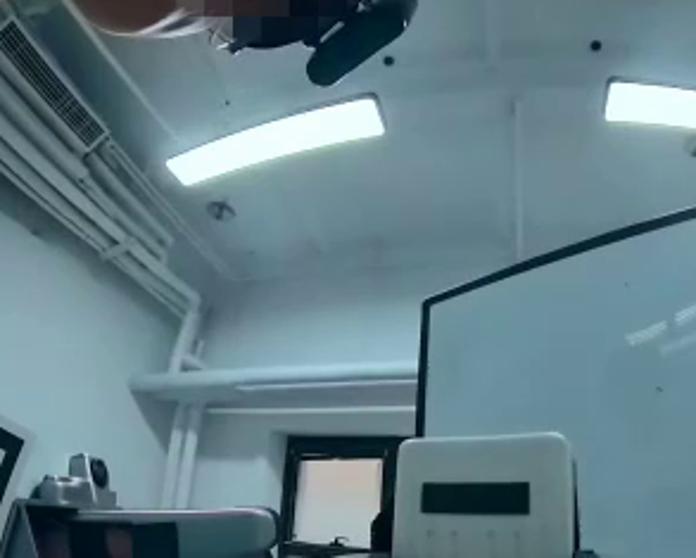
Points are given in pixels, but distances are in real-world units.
### The spot at pixel 445,207 and the spot at pixel 464,328: distance?
Estimated: 2.10 m.

### How far into the scene is the spot at pixel 362,390, counting from the camera?
I'd say 2.15 m.

### How far into the scene is the spot at pixel 445,207, counting from the camera?
The camera is 2.59 m from the spot at pixel 445,207.

### how far away is the spot at pixel 267,435 from the spot at pixel 364,245
I'd say 1.66 m.

### distance from camera to the spot at pixel 625,186?
1.99 m, roughly.

